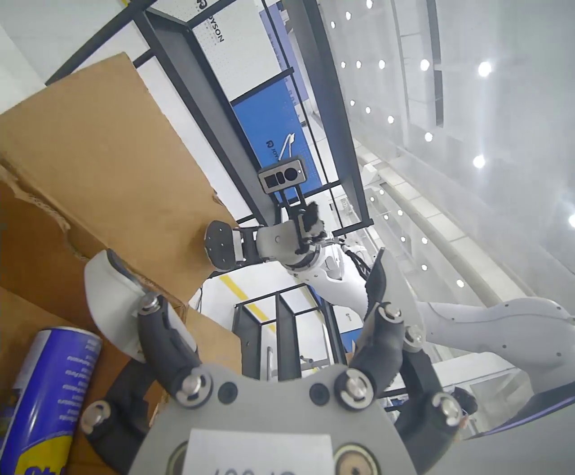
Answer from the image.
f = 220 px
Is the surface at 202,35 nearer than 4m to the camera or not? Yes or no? Yes.
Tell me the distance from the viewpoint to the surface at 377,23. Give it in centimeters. Roughly 361.3cm.
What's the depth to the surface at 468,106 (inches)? Roughly 125.6in.
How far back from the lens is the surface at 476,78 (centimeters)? Roughly 285.6cm.
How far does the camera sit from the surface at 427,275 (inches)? Roughly 169.3in.
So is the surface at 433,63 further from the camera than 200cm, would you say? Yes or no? Yes.
